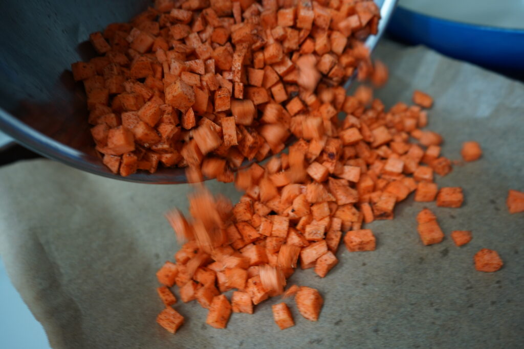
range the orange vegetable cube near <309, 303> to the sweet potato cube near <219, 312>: 47 millimeters.
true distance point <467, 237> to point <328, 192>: 81 millimeters.
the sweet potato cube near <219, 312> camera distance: 309 millimeters.
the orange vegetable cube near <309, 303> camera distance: 304 millimeters.
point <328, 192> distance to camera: 343 millimeters.
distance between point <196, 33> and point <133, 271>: 144 millimeters.
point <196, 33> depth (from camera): 338 millimeters.
